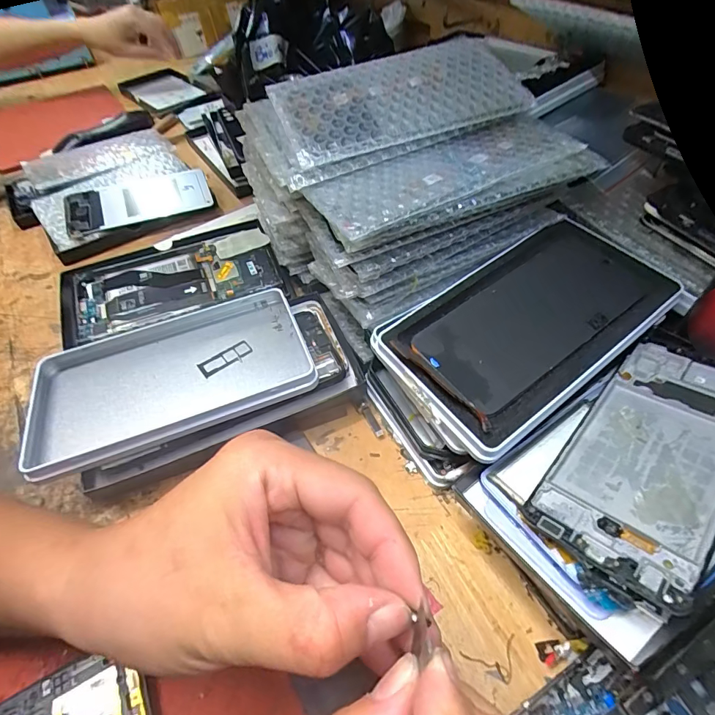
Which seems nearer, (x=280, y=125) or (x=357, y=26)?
(x=280, y=125)

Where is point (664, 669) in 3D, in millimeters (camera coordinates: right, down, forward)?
(144, 146, 198)

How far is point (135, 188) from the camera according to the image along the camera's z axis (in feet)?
1.643

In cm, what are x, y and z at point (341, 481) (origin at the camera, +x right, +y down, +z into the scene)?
(-0.6, 4.7, 16.0)

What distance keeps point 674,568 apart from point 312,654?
15.7 cm

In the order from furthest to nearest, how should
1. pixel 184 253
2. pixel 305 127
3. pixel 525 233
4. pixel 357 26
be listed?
pixel 357 26 > pixel 184 253 > pixel 525 233 > pixel 305 127

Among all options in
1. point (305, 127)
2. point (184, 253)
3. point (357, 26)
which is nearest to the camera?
point (305, 127)

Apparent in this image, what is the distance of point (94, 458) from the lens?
9.92 inches

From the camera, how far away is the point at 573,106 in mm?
331

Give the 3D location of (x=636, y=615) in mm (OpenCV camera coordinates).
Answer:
(125, 116, 190)

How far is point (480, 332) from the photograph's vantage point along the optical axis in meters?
0.268

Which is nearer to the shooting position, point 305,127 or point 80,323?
point 305,127

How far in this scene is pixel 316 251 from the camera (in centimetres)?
32.8

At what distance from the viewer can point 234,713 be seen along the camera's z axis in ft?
0.676

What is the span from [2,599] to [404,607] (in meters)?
0.155

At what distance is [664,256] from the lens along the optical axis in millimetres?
287

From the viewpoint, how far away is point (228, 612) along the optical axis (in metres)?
0.136

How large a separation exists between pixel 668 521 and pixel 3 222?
0.666m

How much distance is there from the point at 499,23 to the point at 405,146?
219mm

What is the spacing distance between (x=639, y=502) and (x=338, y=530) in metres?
0.148

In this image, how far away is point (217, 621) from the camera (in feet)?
0.444

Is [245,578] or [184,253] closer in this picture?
[245,578]

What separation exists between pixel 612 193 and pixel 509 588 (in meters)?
0.288
